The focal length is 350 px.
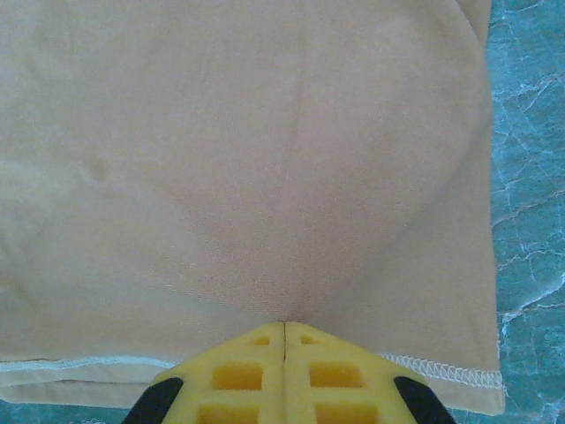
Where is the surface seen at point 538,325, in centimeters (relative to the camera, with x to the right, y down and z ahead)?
(11.7, 5.4, 15.8)

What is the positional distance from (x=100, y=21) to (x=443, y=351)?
9.27 inches

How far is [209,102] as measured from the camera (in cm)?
16.9

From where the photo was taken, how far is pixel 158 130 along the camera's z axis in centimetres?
17.5

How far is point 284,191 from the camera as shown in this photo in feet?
0.551

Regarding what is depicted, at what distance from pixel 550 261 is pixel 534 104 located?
0.070m

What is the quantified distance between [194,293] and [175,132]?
8.4cm

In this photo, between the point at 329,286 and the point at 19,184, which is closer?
the point at 329,286

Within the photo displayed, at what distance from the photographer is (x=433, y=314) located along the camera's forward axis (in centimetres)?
16.3

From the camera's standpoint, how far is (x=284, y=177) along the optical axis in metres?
0.167

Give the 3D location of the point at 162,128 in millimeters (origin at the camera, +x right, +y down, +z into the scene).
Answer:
(-62, -41, 174)

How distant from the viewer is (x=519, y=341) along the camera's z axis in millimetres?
161

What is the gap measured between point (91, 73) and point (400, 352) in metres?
0.211

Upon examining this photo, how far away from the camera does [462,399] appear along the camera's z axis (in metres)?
0.164

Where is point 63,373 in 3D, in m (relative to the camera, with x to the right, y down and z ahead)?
(-0.128, 0.094, 0.197)

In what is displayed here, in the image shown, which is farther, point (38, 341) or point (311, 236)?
point (38, 341)

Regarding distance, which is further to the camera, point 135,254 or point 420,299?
point 135,254

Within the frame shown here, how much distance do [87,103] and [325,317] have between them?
0.542 feet

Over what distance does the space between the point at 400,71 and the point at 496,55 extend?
4.1cm

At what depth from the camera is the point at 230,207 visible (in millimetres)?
174

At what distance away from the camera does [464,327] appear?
162 millimetres
